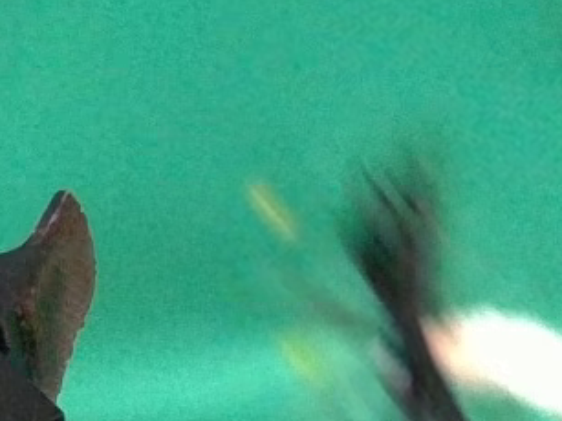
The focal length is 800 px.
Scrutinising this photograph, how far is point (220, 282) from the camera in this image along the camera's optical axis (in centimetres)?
32.9

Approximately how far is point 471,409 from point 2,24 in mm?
269

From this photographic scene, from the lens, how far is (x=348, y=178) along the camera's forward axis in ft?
1.152

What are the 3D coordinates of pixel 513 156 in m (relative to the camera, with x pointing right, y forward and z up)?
(0.106, 0.360, 0.025)

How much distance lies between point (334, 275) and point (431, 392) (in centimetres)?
6.0

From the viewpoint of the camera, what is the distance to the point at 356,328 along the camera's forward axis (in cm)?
32.6

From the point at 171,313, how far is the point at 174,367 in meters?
0.021

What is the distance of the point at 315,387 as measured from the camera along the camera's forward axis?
1.037ft

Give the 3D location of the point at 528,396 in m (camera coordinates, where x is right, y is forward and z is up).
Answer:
(0.099, 0.320, -0.074)

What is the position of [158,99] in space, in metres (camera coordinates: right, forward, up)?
(-0.055, 0.361, 0.050)

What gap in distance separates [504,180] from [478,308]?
0.202 feet

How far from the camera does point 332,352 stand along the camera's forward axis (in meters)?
0.322

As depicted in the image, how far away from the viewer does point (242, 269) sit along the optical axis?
0.332 metres

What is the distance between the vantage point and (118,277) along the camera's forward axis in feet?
1.074

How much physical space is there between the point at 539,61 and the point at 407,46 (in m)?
0.065

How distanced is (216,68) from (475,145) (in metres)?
0.124

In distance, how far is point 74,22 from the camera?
37.4cm

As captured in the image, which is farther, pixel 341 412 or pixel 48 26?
pixel 48 26

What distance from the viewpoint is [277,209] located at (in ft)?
1.127

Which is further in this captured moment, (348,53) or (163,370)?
(348,53)
